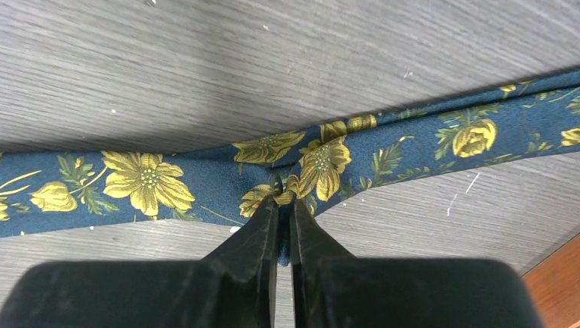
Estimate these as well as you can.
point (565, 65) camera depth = 171 millimeters.
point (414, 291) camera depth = 31 millimeters.
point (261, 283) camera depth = 67 millimeters.
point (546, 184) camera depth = 226 millimeters.
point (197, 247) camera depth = 208 millimeters.
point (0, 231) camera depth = 161 millimeters.
